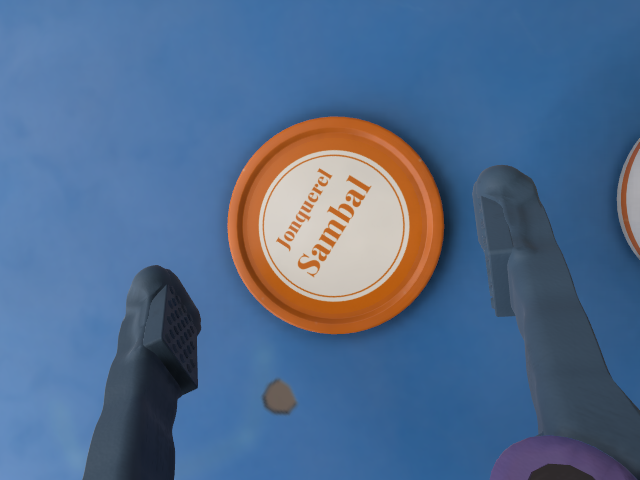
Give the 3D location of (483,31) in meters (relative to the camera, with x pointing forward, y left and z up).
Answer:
(0.172, -0.072, 0.092)

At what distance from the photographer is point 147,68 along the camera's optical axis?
193 millimetres

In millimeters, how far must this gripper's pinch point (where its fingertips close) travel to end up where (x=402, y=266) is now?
52

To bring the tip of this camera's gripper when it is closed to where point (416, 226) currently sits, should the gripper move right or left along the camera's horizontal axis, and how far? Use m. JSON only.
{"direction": "right", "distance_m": 0.041}

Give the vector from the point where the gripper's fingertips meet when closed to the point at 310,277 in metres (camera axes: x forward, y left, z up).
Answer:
(0.043, 0.006, -0.013)

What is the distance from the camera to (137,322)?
0.376 ft

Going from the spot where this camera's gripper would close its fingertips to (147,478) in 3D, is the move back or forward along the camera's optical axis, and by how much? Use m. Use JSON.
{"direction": "back", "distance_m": 0.058}

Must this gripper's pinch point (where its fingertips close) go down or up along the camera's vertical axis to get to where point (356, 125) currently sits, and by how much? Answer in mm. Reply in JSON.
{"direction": "up", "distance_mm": 54}

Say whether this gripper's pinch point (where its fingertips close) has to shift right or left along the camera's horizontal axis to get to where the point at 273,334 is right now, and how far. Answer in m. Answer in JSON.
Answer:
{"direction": "left", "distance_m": 0.024}

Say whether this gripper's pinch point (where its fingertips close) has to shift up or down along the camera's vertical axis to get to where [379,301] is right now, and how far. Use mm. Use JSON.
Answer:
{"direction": "down", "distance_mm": 23}

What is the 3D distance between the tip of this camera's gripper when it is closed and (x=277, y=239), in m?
0.05

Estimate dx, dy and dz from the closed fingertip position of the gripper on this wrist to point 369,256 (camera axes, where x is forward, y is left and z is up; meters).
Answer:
(0.039, -0.021, -0.003)

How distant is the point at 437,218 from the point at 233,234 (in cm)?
9.2

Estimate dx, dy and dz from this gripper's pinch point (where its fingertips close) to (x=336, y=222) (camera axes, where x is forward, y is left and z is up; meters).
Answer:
(0.040, -0.006, 0.012)

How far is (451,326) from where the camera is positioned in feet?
0.58

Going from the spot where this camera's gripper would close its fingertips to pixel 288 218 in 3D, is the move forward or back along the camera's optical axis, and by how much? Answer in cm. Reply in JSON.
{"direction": "forward", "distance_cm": 4.3}

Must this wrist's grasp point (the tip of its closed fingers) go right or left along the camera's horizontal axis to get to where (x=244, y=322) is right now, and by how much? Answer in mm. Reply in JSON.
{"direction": "left", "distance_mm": 38}

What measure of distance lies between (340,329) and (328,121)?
0.09 m

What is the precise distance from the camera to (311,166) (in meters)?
0.18
